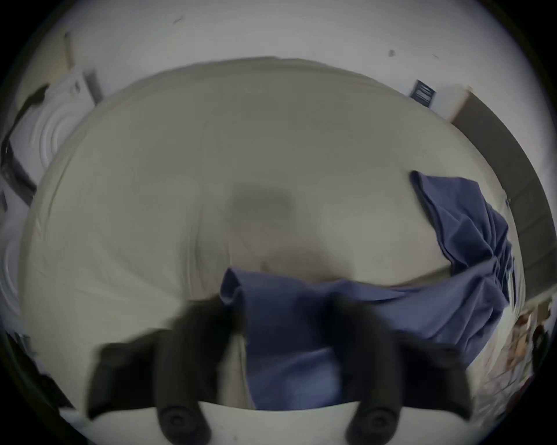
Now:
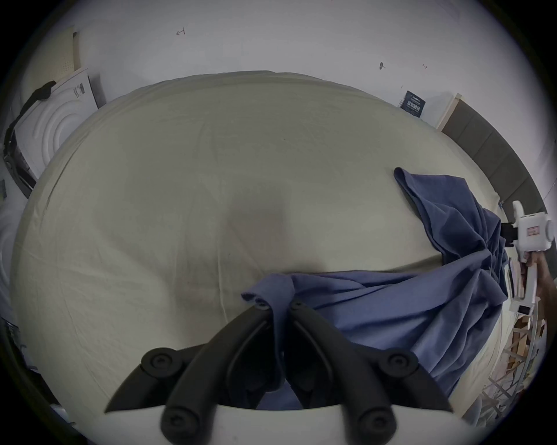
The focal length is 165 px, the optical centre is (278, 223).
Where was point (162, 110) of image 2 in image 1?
[154, 121]
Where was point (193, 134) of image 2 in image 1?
[192, 147]
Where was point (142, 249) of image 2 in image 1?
[162, 287]
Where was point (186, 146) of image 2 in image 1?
[187, 162]
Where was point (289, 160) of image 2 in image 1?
[303, 167]
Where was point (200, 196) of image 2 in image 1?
[214, 222]
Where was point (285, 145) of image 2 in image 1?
[295, 149]
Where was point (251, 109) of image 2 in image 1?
[249, 109]
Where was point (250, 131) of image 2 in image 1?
[254, 136]
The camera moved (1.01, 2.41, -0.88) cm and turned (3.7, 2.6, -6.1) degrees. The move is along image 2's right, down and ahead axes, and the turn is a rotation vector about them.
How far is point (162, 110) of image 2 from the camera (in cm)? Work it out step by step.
Match in image 1: (154, 121)
Lens distortion: too large to triangulate
Depth by eye ≈ 22.5 cm
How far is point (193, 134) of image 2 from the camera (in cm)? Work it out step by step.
Match in image 1: (192, 147)
Lens distortion: too large to triangulate
Depth by eye ≈ 17.4 cm
